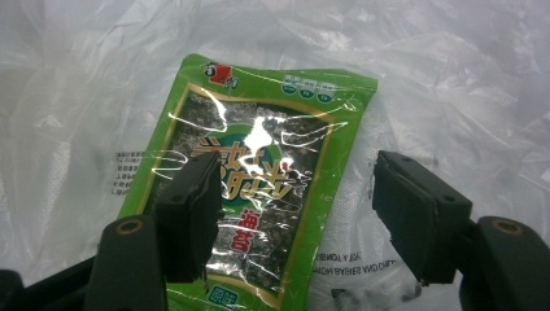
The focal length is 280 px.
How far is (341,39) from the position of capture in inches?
6.70

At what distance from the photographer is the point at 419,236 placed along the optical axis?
7.5 cm

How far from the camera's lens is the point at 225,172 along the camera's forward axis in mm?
147

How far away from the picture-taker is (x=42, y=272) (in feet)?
0.507

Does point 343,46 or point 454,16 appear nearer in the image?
point 454,16

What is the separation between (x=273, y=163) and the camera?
5.70 inches

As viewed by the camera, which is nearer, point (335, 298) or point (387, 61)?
point (335, 298)

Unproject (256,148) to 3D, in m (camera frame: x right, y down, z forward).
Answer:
(-0.010, -0.004, 0.148)

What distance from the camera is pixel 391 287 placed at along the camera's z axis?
13.1 cm

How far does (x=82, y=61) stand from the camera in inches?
6.72

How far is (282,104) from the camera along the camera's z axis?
5.94 inches

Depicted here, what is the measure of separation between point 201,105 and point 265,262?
8.9 centimetres

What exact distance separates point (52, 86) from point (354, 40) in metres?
0.177

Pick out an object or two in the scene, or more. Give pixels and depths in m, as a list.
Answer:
- green seaweed packet (249, 187): 0.143 m

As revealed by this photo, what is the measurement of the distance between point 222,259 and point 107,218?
0.081 m

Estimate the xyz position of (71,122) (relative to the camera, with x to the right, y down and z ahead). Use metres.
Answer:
(-0.110, -0.018, 0.152)

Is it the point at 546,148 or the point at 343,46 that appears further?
the point at 343,46

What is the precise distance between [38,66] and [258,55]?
133 millimetres
